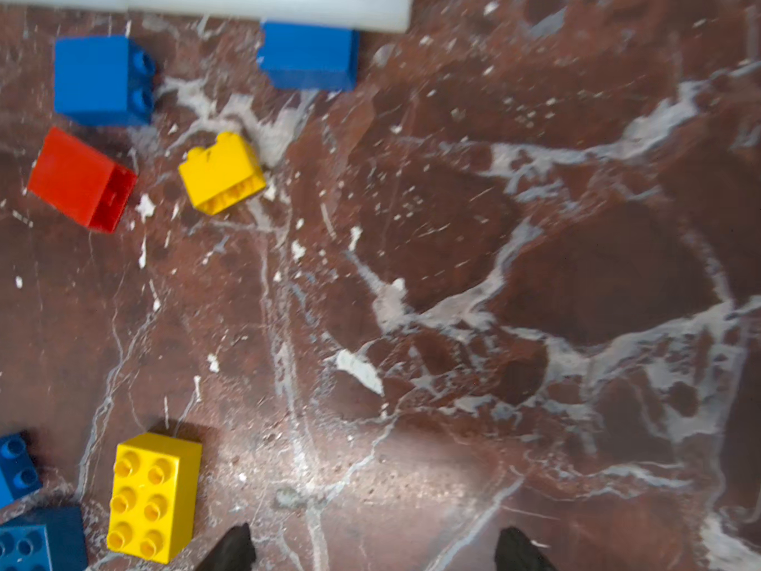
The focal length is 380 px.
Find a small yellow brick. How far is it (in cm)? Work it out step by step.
Pixel: (221, 173)
Edge pixels: (186, 190), (255, 155)
Size in pixels = √((255 - 186)² + (190 - 155)²) = 77 px
Physical size ≈ 3.5 cm
Depth = focal length · physical size / size in pixels = 380 · 3.5 / 77 = 17.3 cm
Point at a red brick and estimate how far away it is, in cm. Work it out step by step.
Pixel: (80, 178)
Edge pixels: (62, 213), (99, 151)
Size in pixels = √((99 - 62)² + (213 - 151)²) = 72 px
Physical size ≈ 3.3 cm
Depth = focal length · physical size / size in pixels = 380 · 3.3 / 72 = 17.4 cm
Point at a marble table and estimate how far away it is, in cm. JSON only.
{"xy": [599, 282], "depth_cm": 16.3}
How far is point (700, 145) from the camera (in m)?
0.156
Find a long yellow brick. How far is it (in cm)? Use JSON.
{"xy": [152, 495], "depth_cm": 17.5}
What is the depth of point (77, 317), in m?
0.198
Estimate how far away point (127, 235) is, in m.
0.192
